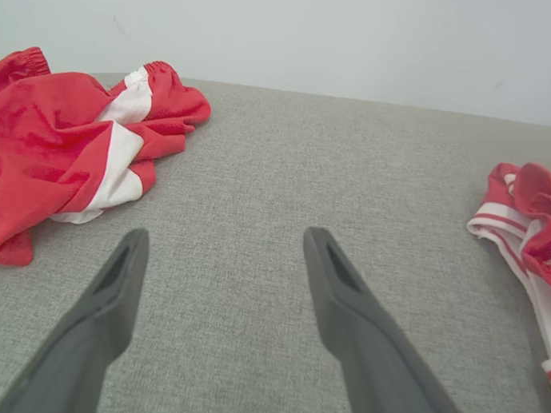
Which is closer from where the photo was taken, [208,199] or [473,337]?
[473,337]

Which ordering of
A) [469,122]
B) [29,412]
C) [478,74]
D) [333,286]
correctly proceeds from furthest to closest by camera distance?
[478,74] → [469,122] → [333,286] → [29,412]

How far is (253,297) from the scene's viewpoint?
201 mm

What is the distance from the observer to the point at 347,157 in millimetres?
317

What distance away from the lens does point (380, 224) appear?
0.832ft

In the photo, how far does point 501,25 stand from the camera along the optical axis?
1.892 feet

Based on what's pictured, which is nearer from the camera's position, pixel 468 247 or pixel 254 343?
pixel 254 343

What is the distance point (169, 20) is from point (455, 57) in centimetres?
42.5

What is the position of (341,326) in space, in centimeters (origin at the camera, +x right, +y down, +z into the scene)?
(1.4, 2.5, 8.1)

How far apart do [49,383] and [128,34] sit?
65.5 cm

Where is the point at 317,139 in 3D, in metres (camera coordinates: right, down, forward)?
(0.034, -0.057, 0.342)

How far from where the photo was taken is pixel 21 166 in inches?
7.94

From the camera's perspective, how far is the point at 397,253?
236 mm

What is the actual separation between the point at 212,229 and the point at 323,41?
45.8cm

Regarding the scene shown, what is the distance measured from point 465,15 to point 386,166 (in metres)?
0.388

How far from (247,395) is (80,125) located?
0.201m

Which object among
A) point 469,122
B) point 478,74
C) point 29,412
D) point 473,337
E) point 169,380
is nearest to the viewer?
point 29,412

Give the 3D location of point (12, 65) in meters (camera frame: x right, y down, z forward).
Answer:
(-0.238, -0.129, 0.324)

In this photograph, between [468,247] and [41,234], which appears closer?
[41,234]

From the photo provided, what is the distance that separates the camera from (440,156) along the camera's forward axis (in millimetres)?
339

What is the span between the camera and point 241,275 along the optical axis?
8.28 inches

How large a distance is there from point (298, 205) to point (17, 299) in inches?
6.90

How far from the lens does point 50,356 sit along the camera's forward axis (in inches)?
2.48
